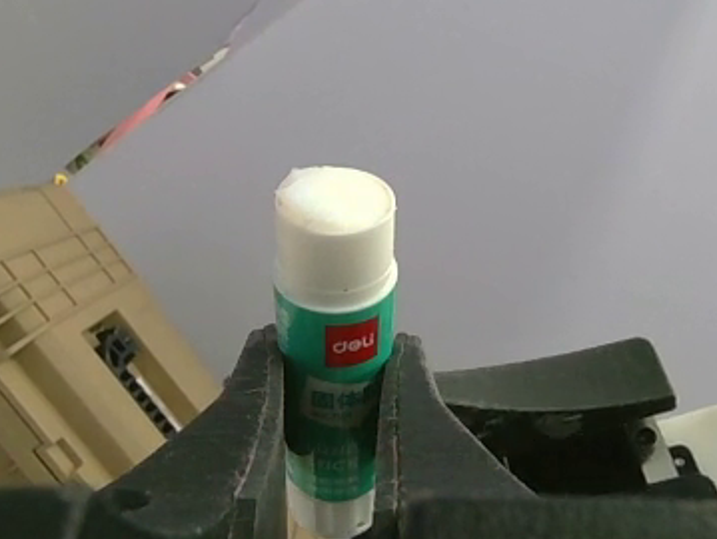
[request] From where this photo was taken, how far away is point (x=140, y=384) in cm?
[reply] About 64.2 cm.
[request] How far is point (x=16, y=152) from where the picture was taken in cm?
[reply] About 84.3 cm.
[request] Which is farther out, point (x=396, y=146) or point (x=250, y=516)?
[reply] Point (x=396, y=146).
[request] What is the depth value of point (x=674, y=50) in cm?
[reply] About 76.7 cm.
